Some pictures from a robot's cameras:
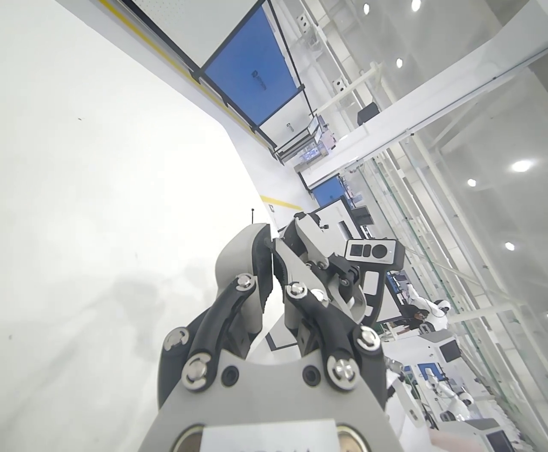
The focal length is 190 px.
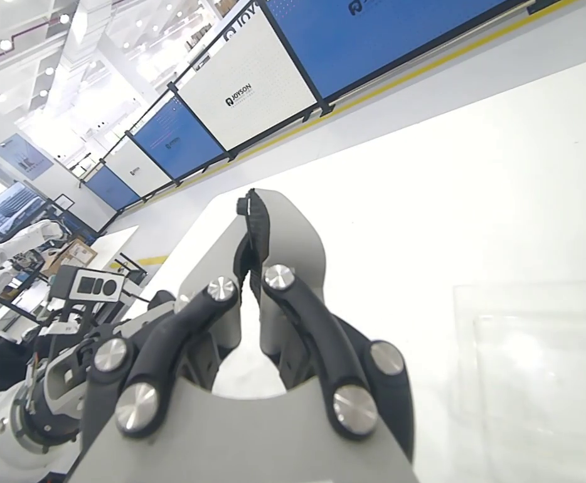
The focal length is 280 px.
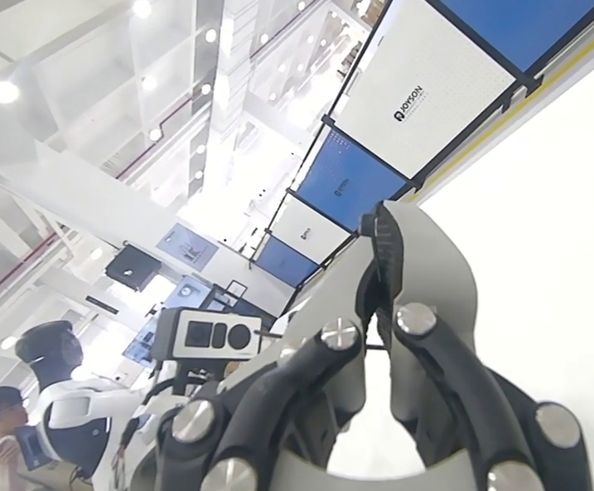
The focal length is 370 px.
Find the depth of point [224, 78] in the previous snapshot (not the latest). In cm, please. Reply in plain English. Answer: The z-distance from the camera to point [224, 78] in the previous snapshot (not the latest) is 223 cm.
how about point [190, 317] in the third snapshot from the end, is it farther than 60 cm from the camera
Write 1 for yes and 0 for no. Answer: 0
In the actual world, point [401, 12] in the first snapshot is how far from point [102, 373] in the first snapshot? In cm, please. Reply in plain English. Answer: Going straight from point [401, 12] in the first snapshot to point [102, 373] in the first snapshot covers 472 cm.
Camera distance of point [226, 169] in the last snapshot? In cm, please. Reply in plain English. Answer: Looking through the camera, point [226, 169] in the last snapshot is about 607 cm away.
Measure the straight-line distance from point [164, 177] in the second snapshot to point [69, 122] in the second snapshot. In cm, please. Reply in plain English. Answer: The estimated distance from point [69, 122] in the second snapshot to point [164, 177] in the second snapshot is 251 cm.
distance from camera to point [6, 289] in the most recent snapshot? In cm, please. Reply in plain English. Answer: The camera depth at point [6, 289] in the most recent snapshot is 489 cm.
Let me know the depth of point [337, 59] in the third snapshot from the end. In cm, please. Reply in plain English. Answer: The camera sees point [337, 59] in the third snapshot from the end at a depth of 364 cm.
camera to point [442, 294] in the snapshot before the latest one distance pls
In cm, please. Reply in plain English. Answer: Along the camera's viewing axis, point [442, 294] in the snapshot before the latest one is 30 cm out.
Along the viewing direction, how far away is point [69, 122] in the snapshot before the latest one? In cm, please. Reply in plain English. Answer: From where the picture was taken, point [69, 122] in the snapshot before the latest one is about 441 cm away.
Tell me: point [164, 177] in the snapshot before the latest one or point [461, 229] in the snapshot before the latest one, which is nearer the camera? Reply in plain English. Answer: Comparing how far point [164, 177] in the snapshot before the latest one and point [461, 229] in the snapshot before the latest one are from the camera, the nearer is point [461, 229] in the snapshot before the latest one.
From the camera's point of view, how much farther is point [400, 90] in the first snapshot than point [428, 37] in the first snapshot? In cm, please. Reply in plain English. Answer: The camera's distance to point [400, 90] in the first snapshot is greater than its distance to point [428, 37] in the first snapshot by 74 cm.
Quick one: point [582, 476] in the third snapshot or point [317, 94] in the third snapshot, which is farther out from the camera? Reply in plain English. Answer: Seen from the camera, of point [317, 94] in the third snapshot and point [582, 476] in the third snapshot the further one is point [317, 94] in the third snapshot.
